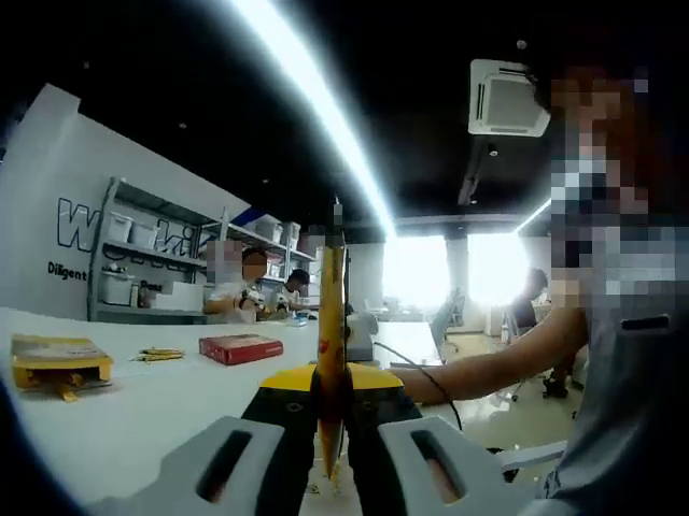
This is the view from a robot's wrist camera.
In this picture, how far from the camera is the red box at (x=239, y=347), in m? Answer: 0.56 m
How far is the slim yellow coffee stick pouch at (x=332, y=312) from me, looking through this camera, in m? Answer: 0.10 m
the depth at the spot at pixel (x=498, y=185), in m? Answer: 3.17 m
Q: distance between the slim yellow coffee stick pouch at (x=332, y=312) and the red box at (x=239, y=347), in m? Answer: 0.58 m
